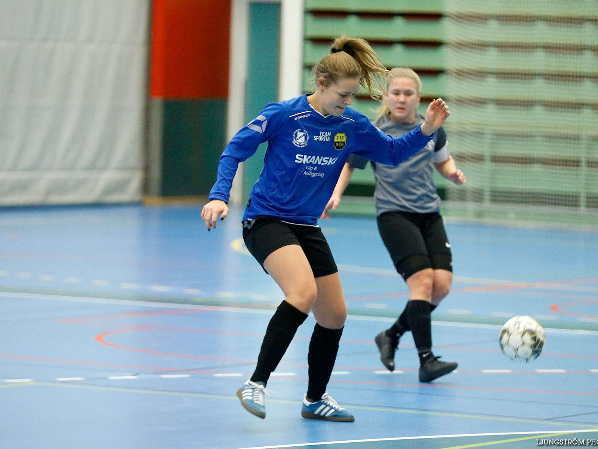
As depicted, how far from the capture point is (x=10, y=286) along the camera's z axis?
1891cm

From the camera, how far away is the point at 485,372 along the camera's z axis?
1270cm

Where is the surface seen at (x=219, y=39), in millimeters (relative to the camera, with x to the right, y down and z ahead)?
(-1453, -3364, 39791)

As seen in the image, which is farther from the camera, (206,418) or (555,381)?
(555,381)

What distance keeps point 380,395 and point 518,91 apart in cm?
2306

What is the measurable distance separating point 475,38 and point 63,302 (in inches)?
703

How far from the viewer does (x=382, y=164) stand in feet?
39.5

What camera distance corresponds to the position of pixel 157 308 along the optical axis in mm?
16991

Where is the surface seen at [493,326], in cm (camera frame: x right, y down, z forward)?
(144, 75, 1610)

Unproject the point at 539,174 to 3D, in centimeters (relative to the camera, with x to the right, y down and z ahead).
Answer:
(370, -76, 3367)

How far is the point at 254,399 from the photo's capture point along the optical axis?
31.0 ft

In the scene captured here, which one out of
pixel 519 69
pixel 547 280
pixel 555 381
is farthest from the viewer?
pixel 519 69

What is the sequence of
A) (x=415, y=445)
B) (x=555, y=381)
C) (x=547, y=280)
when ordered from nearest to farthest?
(x=415, y=445)
(x=555, y=381)
(x=547, y=280)

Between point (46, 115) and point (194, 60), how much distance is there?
13.7 feet

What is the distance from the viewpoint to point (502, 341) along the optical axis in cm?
1188

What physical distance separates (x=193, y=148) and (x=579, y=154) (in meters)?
8.80

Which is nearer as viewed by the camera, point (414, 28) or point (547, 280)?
point (547, 280)

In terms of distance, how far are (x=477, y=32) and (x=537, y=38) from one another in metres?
1.12

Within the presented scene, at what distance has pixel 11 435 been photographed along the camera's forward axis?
913cm

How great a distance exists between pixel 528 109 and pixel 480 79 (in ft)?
3.14

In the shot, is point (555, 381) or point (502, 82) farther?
point (502, 82)

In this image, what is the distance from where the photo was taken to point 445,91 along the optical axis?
35.1m

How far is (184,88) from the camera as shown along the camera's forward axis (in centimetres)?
3876
